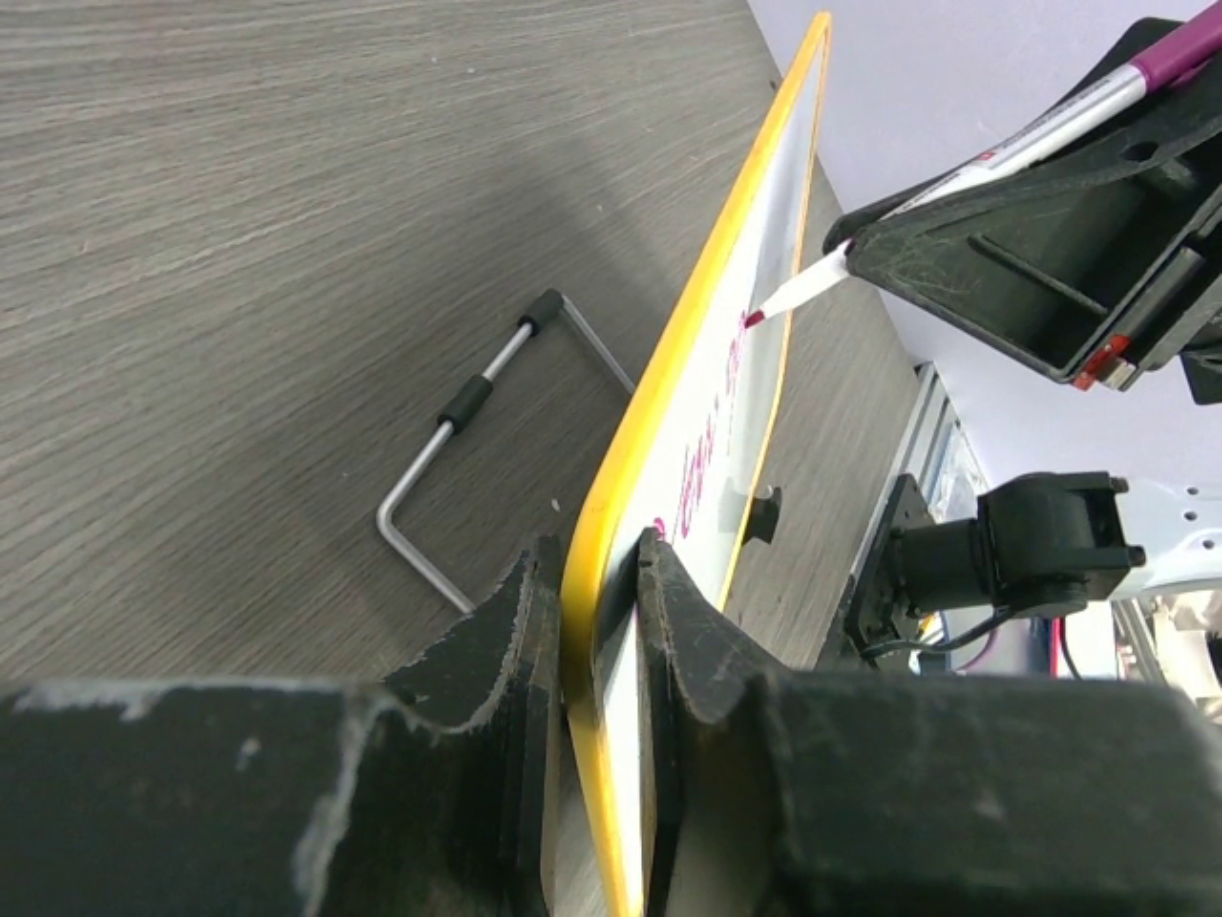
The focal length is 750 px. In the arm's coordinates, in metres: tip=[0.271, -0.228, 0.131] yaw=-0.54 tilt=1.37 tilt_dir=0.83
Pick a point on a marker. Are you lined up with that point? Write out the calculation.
Marker: pixel (1148, 75)
Spot straight below the gripper: (313, 635)
Gap right in the picture ≈ 0.106 m
Gap up in the picture ≈ 0.137 m
Picture right, in the arm's axes = (cos(yaw), sin(yaw)) = (cos(-0.54), sin(-0.54)) = (0.858, -0.514)
Picture up, in the arm's axes = (-sin(yaw), cos(yaw)) = (0.514, 0.858)
Move = gap right × picture right + gap up × picture up = 0.106 × (0.858, -0.514) + 0.137 × (0.514, 0.858) = (0.161, 0.063) m
New position = tip + move = (0.271, -0.228) + (0.161, 0.063) = (0.432, -0.165) m
Distance to move = √(0.161² + 0.063²) = 0.173 m
Lined up (within 0.02 m)? 0.173 ≥ 0.02, so no
